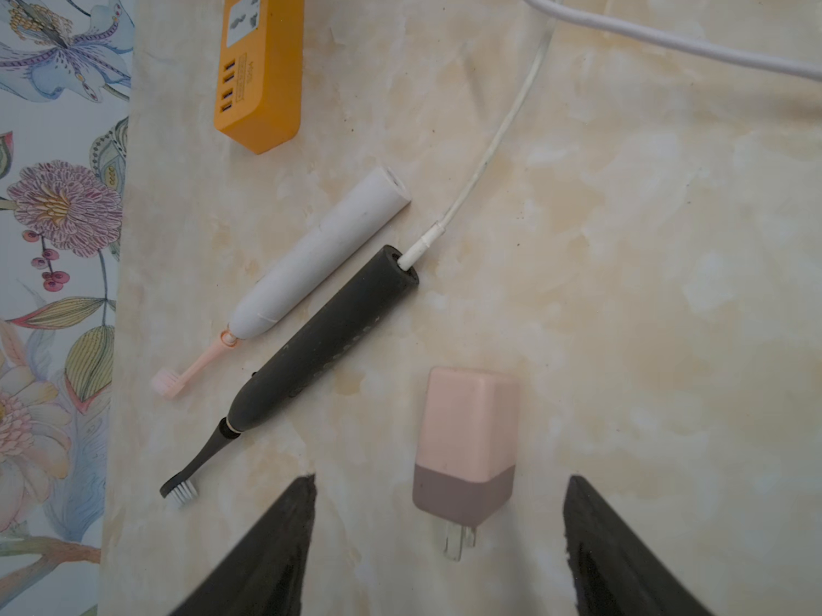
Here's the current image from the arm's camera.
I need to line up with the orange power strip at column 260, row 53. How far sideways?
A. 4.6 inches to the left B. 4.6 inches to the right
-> A.
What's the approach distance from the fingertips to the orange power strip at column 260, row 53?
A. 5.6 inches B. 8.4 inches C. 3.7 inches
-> B.
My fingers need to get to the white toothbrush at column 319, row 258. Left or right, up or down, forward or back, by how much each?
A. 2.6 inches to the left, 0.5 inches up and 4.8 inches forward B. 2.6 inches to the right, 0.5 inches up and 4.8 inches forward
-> A.
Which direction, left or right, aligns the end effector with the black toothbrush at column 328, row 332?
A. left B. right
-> A.
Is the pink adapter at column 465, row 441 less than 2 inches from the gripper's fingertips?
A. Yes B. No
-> A.
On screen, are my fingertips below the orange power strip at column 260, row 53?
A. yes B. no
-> A.
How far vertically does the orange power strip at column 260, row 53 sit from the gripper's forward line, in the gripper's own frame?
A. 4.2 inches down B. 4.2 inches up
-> B.
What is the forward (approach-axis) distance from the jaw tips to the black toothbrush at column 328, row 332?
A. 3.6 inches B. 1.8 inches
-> A.
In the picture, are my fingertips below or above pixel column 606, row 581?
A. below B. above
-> B.
